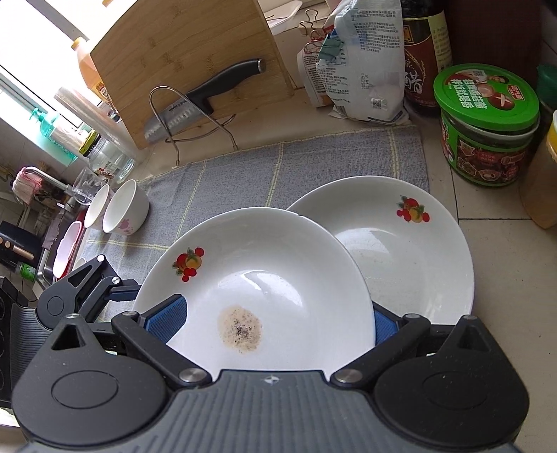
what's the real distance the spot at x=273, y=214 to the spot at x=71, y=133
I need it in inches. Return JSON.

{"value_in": 28.2}

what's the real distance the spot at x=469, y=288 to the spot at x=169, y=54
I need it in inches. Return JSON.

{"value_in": 17.4}

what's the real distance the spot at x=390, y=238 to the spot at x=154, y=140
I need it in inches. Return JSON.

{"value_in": 17.2}

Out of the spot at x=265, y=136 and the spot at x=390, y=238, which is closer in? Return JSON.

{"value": "spot at x=390, y=238"}

